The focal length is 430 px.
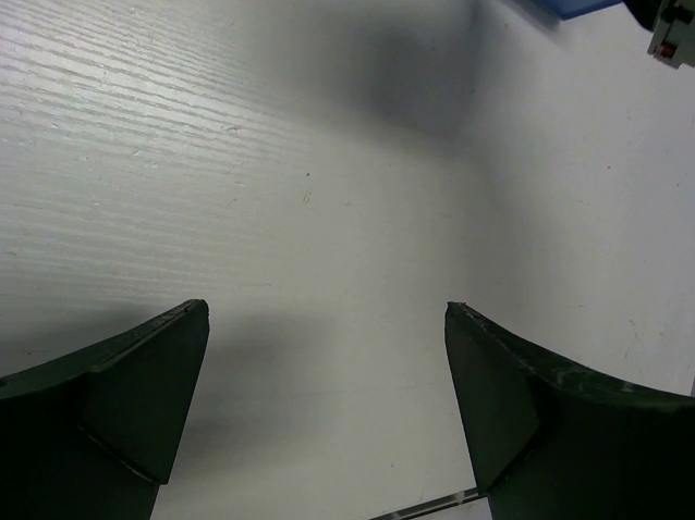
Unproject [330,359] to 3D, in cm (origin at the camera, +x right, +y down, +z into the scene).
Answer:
(-1.0, 5.8, 24.7)

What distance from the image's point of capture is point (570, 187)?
0.358 m

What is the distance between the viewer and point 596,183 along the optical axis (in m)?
0.380

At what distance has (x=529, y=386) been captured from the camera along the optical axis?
8.2 centimetres

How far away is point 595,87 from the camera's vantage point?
0.358 metres

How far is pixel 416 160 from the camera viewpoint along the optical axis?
10.28 inches

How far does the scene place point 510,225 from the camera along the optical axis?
12.63 inches

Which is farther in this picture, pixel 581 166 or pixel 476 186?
pixel 581 166

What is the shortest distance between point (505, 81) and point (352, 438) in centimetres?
25.9

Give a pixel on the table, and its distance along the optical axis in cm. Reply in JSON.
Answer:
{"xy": [271, 162], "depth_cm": 21.0}

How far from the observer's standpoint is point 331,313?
0.242m

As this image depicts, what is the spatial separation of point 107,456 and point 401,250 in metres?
0.202

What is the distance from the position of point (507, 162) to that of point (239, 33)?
20.3 cm

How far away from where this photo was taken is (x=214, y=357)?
0.680ft

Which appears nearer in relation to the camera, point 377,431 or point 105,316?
point 105,316

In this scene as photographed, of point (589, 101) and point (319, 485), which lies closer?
point (319, 485)

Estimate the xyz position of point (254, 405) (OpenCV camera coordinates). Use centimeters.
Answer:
(-4.9, 7.7, 22.3)

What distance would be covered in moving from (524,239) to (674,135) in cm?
26.6
